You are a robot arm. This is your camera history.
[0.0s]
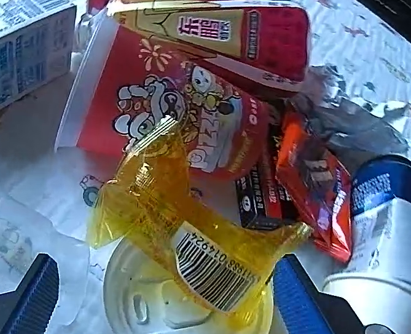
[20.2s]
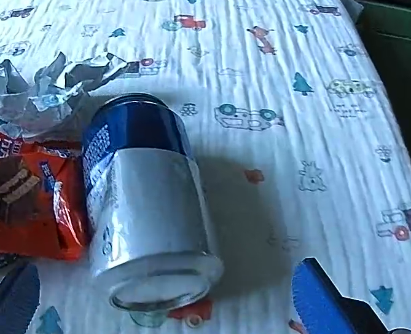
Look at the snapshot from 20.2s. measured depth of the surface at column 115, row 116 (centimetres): 20.1
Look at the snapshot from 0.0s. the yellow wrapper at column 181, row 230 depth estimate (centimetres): 15.4
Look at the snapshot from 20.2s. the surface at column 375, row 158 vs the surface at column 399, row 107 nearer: surface at column 375, row 158
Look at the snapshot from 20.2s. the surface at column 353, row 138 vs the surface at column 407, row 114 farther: surface at column 407, row 114
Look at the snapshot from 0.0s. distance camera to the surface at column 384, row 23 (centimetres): 55.0
